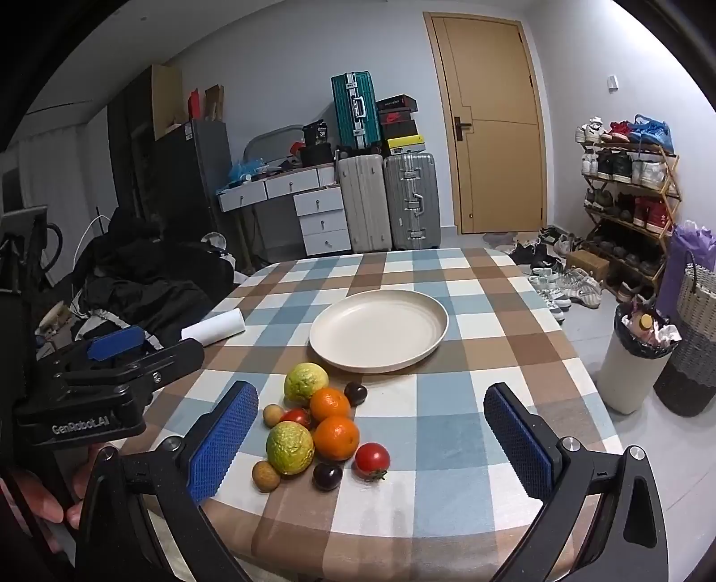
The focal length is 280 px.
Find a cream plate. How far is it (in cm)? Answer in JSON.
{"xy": [384, 330], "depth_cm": 41.2}
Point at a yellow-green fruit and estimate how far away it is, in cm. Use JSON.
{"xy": [289, 443], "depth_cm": 20.9}
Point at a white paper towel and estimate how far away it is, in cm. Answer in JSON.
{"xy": [222, 326], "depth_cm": 44.3}
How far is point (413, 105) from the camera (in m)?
1.631
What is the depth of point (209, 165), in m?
1.760
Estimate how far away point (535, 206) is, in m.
2.123
